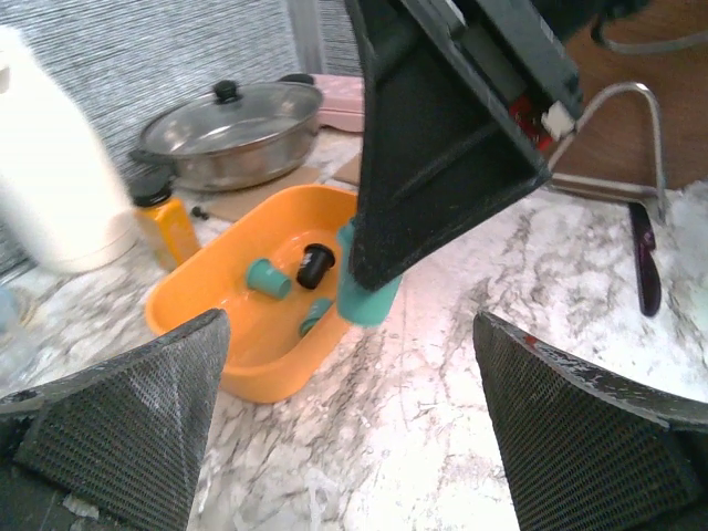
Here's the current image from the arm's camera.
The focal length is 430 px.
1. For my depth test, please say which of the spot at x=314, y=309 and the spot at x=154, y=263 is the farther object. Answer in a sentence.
The spot at x=154, y=263 is farther.
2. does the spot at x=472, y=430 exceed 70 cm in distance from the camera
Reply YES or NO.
NO.
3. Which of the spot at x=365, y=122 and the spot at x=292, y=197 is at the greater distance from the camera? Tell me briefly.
Farther: the spot at x=292, y=197
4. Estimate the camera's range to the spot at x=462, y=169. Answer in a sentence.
That's 15.0 cm.
